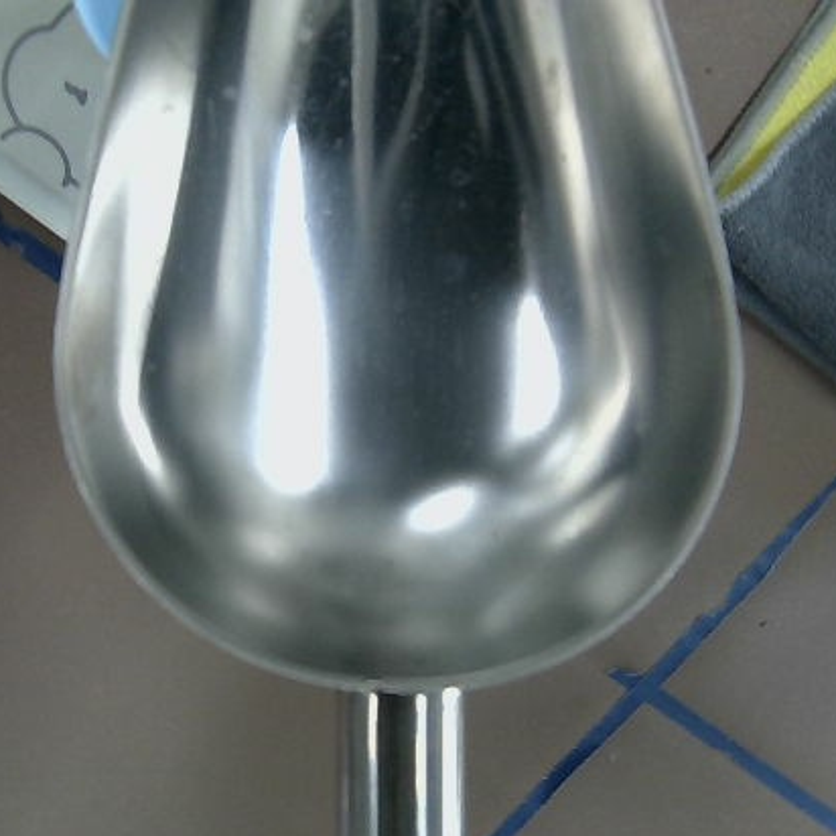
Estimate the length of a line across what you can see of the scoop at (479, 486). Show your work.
Physical span ≈ 10.0 cm
Opposite edges: (82, 486), (719, 486)
Span in pixels = 719 - 82 = 637 px
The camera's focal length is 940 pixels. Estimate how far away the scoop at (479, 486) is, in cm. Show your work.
Distance = focal length * physical span / span in pixels = 940 * 10.0 / 637 = 14.8 cm
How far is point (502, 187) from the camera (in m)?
0.145
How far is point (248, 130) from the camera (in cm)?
14.7
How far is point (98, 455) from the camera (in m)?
0.139
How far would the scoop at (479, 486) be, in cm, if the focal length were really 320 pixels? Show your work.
Distance = focal length * physical span / span in pixels = 320 * 10.0 / 637 = 5.0 cm
